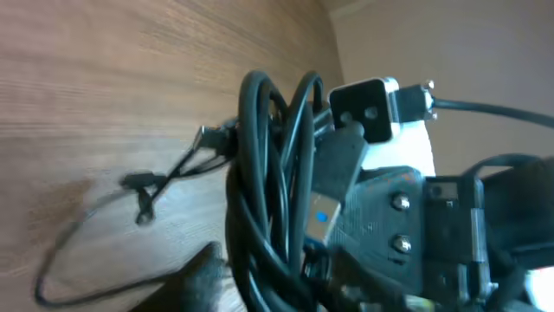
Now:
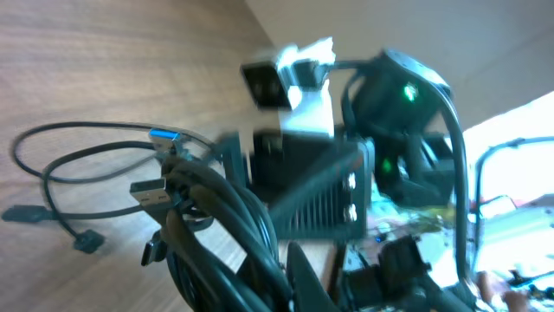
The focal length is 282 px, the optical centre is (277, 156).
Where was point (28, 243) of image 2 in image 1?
[37, 194]
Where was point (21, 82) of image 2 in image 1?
[106, 31]
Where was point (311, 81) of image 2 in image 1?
moved
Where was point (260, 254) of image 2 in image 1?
on the gripper
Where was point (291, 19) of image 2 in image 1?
[372, 64]
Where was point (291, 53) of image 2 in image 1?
moved
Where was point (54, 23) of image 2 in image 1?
out of view
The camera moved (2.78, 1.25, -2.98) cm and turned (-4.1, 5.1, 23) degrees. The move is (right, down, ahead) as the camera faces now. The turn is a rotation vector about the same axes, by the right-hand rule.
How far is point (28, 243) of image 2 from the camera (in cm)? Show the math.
Same point in image 1: (37, 194)
Lens distortion: small
With the camera's turn undone = (37, 194) rotated by (4.1, -5.1, -23) degrees = (29, 277)
Shift in y = 277 − 243 = 34 px
Pixels from centre = 277 − 156 = 121 px
Depth = (focal length × move down − pixels from centre × move ahead) / shift = (282 × 1.25 − 121 × (-2.98)) / 34 = (352.5 − (-360.58)) / 34 = 713.08 / 34 = 21.0 cm
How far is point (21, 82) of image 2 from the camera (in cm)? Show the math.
Same point in image 1: (106, 31)
Lens distortion: small
With the camera's turn undone = (106, 31) rotated by (4.1, -5.1, -23) degrees = (21, 88)
Shift in y = 88 − 82 = 6 px, too small to triangulate
Estimated depth ≈ 24.9 cm
